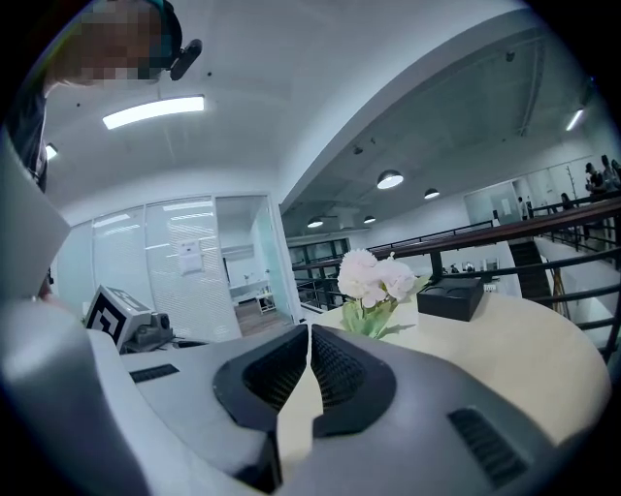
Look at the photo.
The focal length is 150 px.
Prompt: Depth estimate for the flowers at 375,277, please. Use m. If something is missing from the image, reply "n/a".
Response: It's 0.19 m away.

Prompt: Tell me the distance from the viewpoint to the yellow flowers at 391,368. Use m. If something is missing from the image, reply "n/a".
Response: n/a

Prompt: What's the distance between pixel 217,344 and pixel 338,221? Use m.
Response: 5.32 m

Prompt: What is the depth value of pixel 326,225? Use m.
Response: It's roughly 4.92 m from the lens.

